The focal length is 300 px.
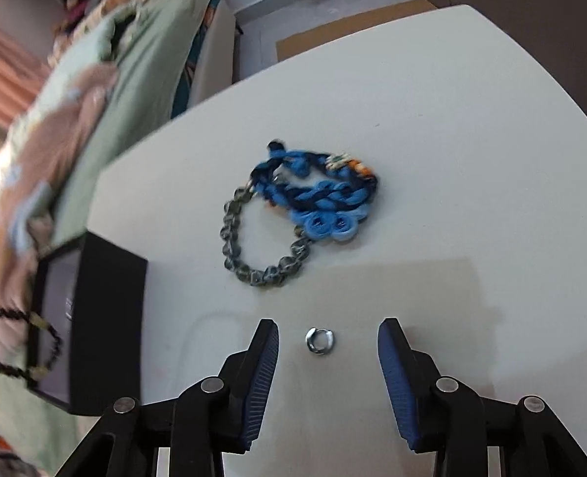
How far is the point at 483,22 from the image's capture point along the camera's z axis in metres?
0.16

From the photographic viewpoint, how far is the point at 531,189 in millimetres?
114

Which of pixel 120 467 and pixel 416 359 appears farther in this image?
pixel 416 359

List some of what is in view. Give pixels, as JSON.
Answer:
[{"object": "grey chain bracelet", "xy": [261, 251]}, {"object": "small silver ring", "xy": [319, 339]}, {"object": "blue braided bracelet", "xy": [320, 203]}]

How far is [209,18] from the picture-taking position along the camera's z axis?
0.89m

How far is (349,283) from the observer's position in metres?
0.14

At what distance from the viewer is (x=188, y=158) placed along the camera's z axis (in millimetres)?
238

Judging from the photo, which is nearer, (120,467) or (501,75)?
(120,467)

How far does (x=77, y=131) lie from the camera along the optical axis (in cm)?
43.1

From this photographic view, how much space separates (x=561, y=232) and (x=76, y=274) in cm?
26.5

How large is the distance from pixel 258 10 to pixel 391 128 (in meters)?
1.65

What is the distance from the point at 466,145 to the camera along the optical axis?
13.9 centimetres

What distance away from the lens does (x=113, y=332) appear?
0.548 ft

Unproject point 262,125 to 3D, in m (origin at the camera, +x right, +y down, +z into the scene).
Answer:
(-0.024, -0.083, 0.212)

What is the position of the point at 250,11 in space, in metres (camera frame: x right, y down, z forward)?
(-0.266, -1.228, 1.298)

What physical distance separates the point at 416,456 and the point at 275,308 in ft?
0.33

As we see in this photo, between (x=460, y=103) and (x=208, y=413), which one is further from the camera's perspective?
(x=460, y=103)

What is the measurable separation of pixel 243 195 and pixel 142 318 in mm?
114
